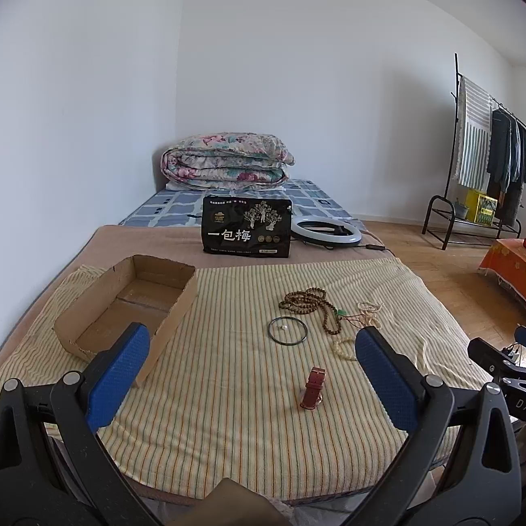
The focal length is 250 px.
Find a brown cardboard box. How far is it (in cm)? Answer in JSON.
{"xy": [151, 291], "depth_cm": 49.1}
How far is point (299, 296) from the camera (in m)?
0.51
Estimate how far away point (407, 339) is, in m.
0.39
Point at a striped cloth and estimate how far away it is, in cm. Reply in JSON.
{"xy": [216, 410], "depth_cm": 28.5}
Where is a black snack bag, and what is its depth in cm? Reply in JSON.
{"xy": [250, 227], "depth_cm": 65.7}
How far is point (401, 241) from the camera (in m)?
1.68
